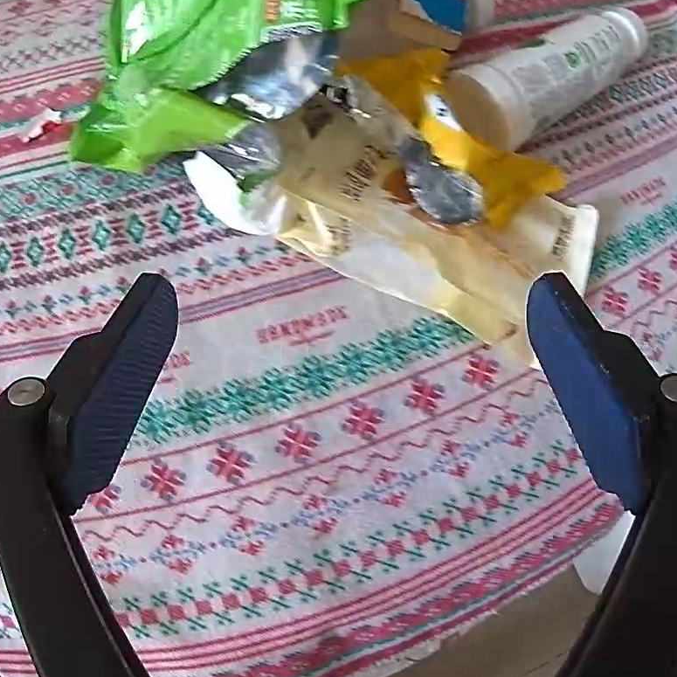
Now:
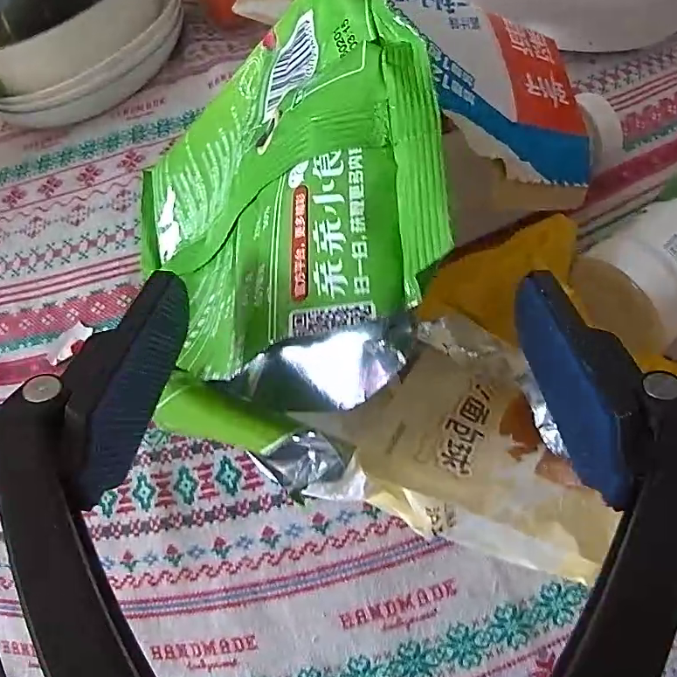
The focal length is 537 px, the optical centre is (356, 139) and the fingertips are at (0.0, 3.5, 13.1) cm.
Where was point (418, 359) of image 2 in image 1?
[329, 120]
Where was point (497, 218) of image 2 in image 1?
[389, 39]
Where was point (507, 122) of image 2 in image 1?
out of view
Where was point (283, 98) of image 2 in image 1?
out of view
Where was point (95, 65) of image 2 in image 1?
out of view
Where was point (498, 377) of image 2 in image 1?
[384, 139]
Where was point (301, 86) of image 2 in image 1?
out of view
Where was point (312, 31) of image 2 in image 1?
out of view
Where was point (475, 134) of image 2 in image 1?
out of view
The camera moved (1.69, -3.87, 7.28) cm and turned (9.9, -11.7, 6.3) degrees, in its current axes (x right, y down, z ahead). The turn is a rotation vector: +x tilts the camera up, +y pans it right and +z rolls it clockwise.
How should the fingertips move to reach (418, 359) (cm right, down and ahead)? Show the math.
Match in image 1: (329, 120)
Lens distortion: too large to triangulate
Depth ≈ 16.9 cm
Right of the camera ≈ 2.1 cm
Down from the camera ≈ 7.4 cm
Offset = (right, down, depth) - fingertips = (2.1, 7.4, 16.9) - (0.0, 3.5, 13.1) = (2.1, 3.9, 3.8) cm
Would closing now pinch that exact spot? no
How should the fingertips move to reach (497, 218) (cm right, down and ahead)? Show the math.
Match in image 1: (389, 39)
Lens distortion: small
Corrected for the turn = (389, 39) rotated by (-9.9, 11.7, -6.3) degrees = (494, 122)
Parallax in y = 122 - 218 = -96 px
Pixels from centre = 122 - 139 = -17 px
Depth = (focal length × move down - pixels from centre × move ahead) / parallax = (537 × (-3.87) - (-17) × 7.28) / (-96) = (-2078.19 - (-123.76)) / (-96) = -1954.43 / (-96) = 20.4 cm
Right of the camera ≈ 5.5 cm
Down from the camera ≈ 3.1 cm
Offset = (right, down, depth) - fingertips = (5.5, 3.1, 20.4) - (0.0, 3.5, 13.1) = (5.5, -0.4, 7.3) cm
Would closing now pinch that exact spot? no
